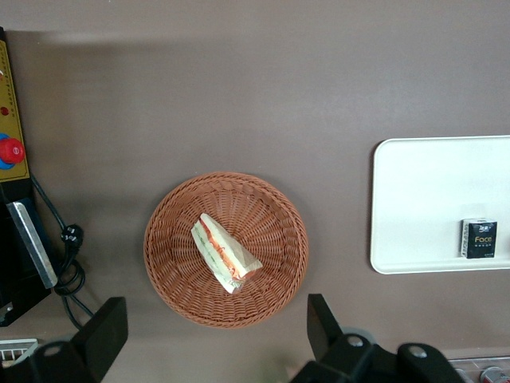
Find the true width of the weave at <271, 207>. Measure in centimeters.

29.1

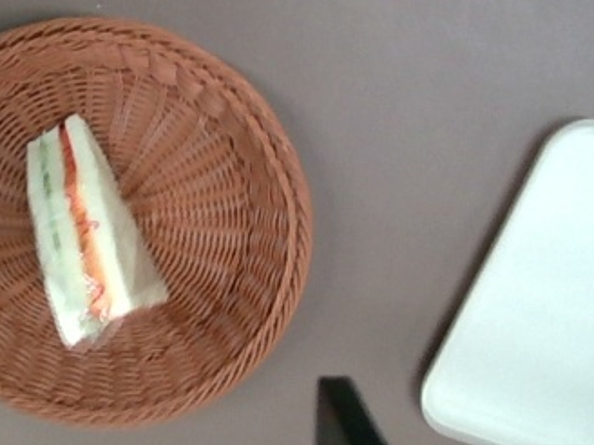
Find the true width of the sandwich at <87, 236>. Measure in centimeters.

6.5

